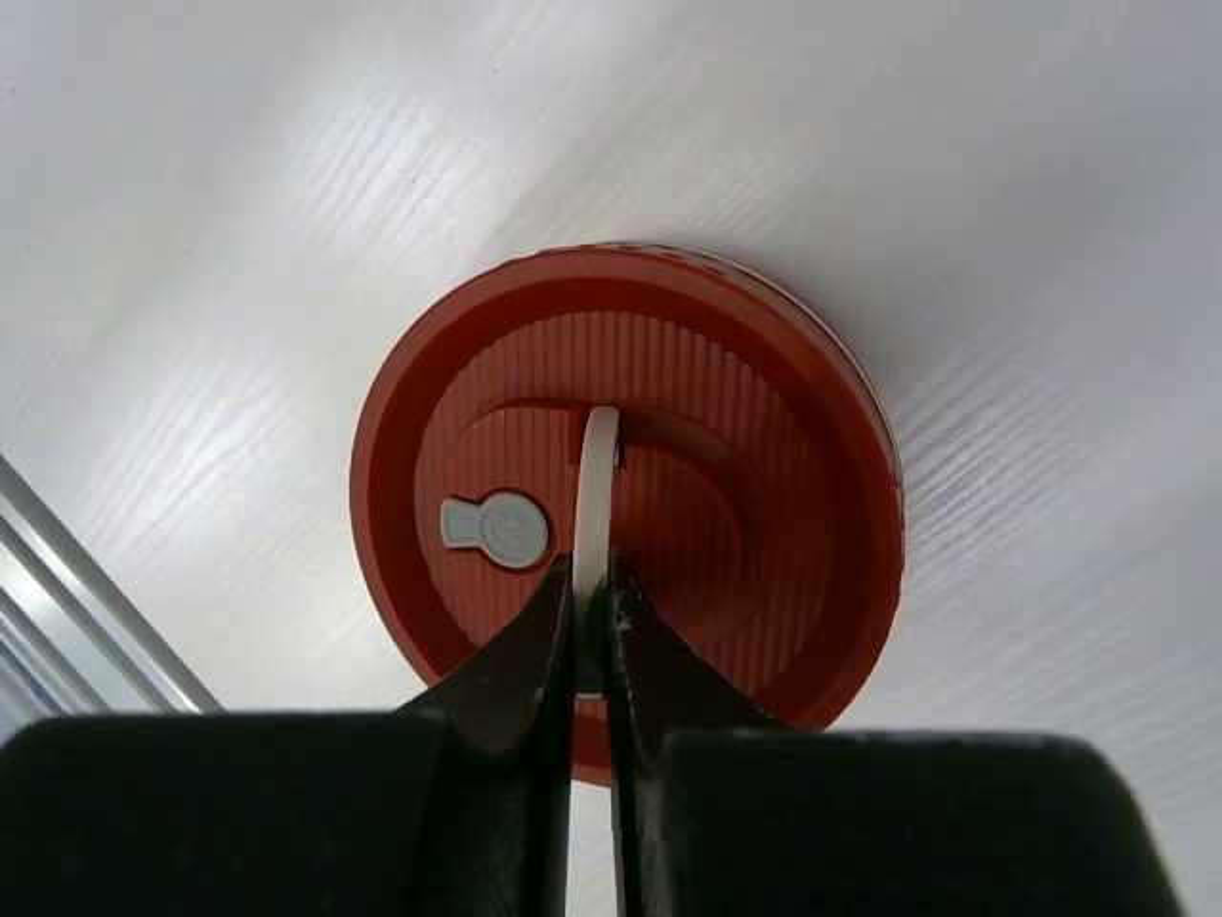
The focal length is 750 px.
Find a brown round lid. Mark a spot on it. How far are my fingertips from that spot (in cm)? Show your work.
Where the fingertips would meet: pixel (592, 566), depth: about 14.9 cm
Brown round lid: pixel (757, 516), depth: about 14.1 cm
Ahead = object depth - fingertip depth = 14.1 - 14.9 = -0.8 cm
Right of the fingertips: about 3.1 cm
Down from the fingertips: about -1.0 cm
Distance = sqrt(ahead^2 + right^2 + down^2) = sqrt((-0.8)^2 + 3.1^2 + (-1.0)^2) = 3.4 cm
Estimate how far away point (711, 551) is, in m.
0.14
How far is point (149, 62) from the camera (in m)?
0.22
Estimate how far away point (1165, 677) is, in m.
0.18
